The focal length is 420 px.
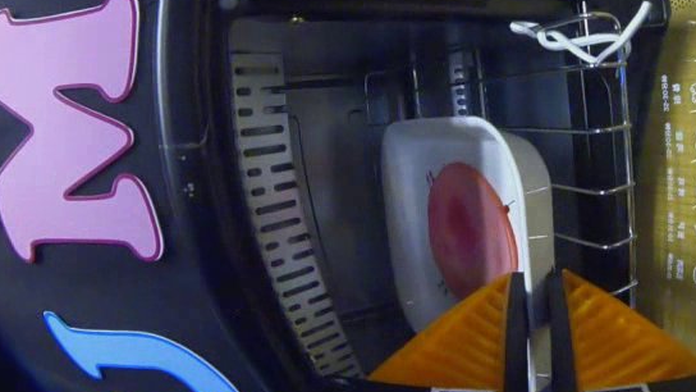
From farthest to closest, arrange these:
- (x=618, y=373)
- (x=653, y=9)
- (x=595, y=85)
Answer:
(x=595, y=85) > (x=653, y=9) > (x=618, y=373)

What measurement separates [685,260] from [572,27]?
144mm

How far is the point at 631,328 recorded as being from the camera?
93 mm

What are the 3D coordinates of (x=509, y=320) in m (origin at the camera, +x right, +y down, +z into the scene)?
(0.044, 0.045, 0.116)

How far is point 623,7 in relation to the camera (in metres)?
0.115

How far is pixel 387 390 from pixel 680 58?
0.182m

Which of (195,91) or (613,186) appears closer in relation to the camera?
(195,91)

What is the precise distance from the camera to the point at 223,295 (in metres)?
0.125

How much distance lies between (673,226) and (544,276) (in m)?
0.086

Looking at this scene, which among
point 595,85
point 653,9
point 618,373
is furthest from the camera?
point 595,85

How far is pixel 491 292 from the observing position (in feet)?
0.445

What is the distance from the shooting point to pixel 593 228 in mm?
161

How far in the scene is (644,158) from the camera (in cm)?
16.3

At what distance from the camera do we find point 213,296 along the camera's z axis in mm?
123

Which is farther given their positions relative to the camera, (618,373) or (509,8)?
(509,8)

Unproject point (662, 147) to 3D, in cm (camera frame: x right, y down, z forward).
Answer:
(14.2, -2.1, 15.2)

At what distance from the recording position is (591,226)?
16.2 centimetres

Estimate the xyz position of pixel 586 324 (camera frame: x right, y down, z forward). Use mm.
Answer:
(63, 46, 103)

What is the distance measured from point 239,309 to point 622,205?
0.157 m

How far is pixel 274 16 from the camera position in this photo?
0.361 ft

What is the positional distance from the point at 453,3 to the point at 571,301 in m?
0.120

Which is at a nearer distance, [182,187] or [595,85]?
[182,187]

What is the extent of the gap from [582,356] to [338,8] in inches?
5.05
